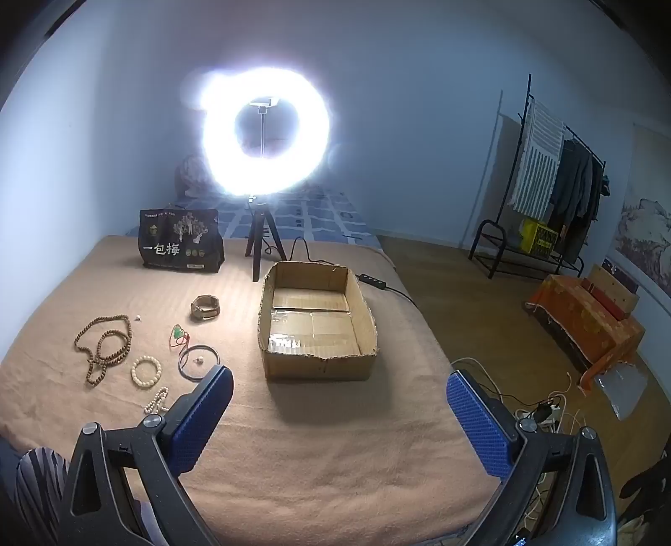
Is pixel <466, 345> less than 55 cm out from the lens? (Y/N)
N
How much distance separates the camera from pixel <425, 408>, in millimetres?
353 mm
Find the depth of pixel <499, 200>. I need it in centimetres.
192.1 cm
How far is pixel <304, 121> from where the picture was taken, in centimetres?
43.7 cm
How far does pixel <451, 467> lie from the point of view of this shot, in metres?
0.267 m
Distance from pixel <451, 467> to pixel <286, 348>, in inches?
12.4 in
